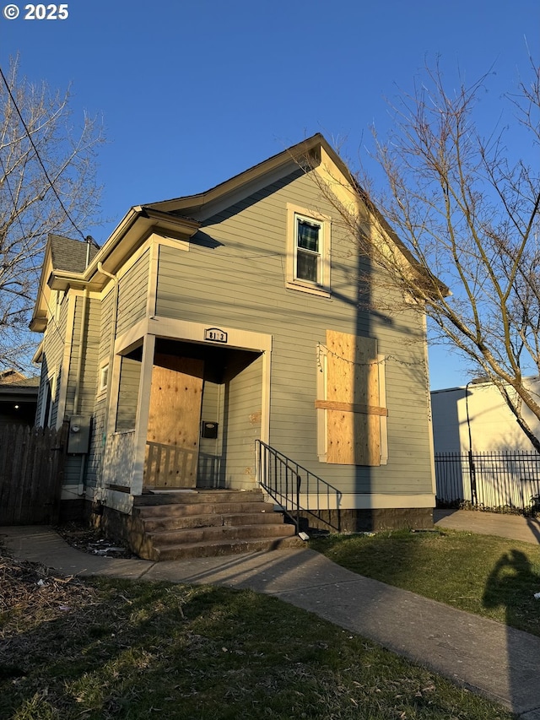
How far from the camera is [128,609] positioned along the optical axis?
4.80 metres

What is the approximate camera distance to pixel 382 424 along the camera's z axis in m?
11.0

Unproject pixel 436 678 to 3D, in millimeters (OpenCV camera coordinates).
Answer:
(1114, 2126, 3568)

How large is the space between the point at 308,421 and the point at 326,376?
3.36ft

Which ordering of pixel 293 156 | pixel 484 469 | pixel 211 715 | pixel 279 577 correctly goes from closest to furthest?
pixel 211 715, pixel 279 577, pixel 293 156, pixel 484 469

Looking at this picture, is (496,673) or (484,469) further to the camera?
(484,469)

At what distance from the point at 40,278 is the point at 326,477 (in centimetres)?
1154

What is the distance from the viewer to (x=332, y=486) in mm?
10016

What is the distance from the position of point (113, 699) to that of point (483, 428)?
1904cm

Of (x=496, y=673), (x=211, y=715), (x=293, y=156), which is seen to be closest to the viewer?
(x=211, y=715)

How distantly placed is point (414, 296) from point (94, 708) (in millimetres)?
6152

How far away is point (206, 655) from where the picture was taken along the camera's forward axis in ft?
12.6

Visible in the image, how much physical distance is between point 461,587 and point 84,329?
31.7 ft

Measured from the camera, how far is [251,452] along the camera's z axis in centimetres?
984

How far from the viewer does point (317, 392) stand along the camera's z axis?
33.7 feet

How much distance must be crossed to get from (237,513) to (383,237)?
4.87m

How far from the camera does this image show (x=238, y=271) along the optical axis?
989 cm

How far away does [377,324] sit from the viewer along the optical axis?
37.8 feet

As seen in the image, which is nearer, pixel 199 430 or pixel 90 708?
pixel 90 708

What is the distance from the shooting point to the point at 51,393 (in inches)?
550

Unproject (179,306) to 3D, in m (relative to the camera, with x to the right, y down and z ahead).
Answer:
(-1.54, -0.90, 9.05)

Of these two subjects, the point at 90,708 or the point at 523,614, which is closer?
the point at 90,708

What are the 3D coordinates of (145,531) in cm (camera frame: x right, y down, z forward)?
(-172, 237, 740)
